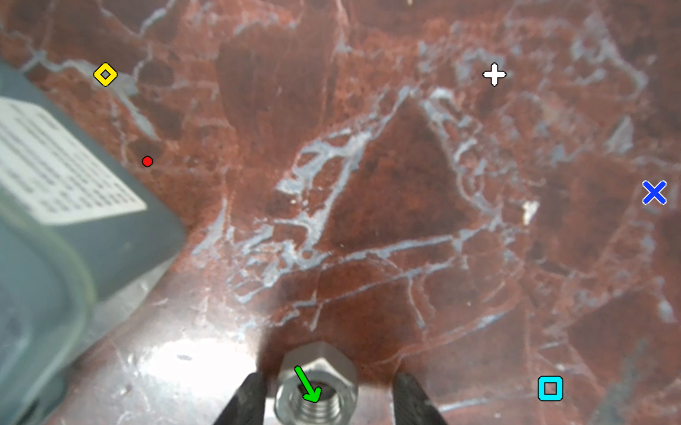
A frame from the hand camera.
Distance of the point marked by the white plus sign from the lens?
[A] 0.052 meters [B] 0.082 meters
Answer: [B]
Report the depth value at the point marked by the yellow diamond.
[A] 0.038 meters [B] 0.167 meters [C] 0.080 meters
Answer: [C]
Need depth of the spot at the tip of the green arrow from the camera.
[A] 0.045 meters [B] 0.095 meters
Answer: [B]
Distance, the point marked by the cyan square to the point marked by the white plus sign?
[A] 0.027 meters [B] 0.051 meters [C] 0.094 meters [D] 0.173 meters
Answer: [C]
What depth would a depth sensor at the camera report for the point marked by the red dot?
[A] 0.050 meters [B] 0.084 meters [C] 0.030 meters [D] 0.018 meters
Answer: [B]
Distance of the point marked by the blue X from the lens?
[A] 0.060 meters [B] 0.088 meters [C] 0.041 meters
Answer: [B]
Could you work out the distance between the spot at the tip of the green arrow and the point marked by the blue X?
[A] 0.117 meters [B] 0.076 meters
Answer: [A]
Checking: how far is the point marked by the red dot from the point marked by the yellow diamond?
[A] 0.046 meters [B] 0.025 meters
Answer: [B]
